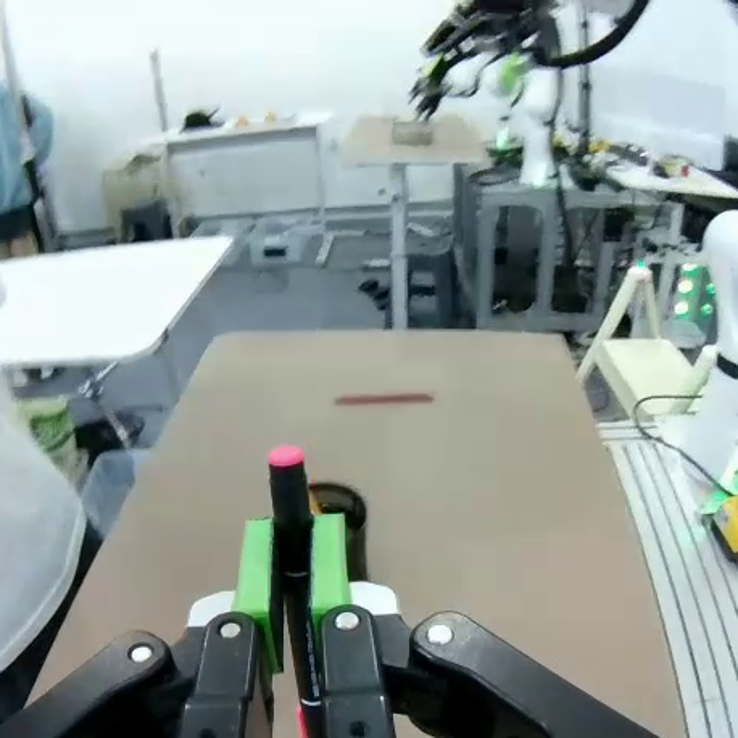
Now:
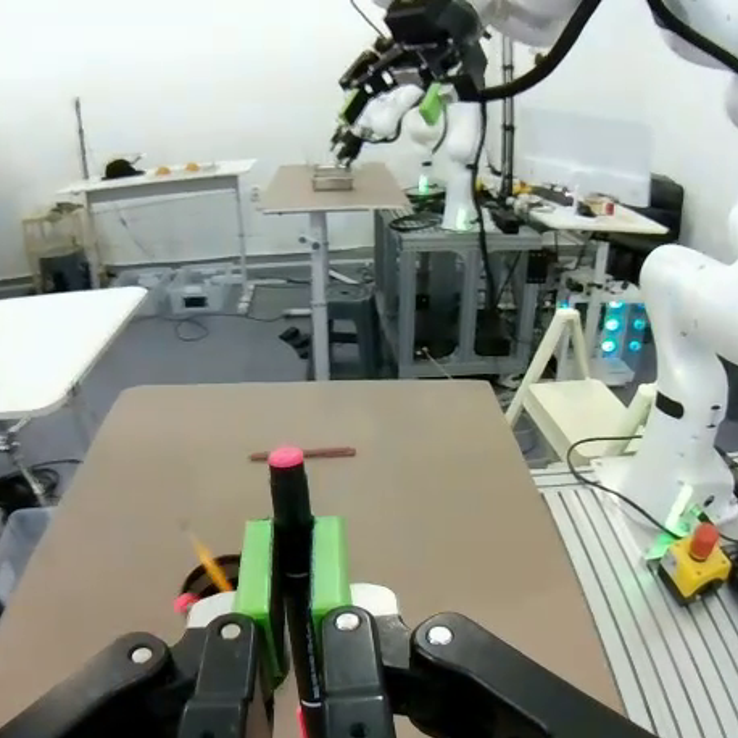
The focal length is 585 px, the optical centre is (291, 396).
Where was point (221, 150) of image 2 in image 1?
[300, 101]
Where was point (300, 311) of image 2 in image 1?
[379, 263]
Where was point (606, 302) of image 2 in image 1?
[680, 263]
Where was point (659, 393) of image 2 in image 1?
[719, 355]
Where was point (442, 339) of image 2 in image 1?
[520, 293]
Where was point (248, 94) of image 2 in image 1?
[325, 47]
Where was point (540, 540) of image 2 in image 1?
[600, 486]
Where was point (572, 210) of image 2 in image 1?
[647, 170]
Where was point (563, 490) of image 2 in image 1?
[627, 443]
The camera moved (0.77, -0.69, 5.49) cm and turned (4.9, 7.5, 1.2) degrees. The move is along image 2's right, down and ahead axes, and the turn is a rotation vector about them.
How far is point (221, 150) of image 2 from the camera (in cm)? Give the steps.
In image 1: (300, 101)
Lens distortion: too large to triangulate
Depth ≈ 391.5 cm
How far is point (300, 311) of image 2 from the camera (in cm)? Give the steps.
In image 1: (379, 263)
Lens distortion: small
With the camera's turn undone = (379, 263) rotated by (-4.9, -7.5, -1.2) degrees = (299, 315)
Disparity in y = 315 - 311 = 4 px, too small to triangulate
Depth ≈ 364.9 cm
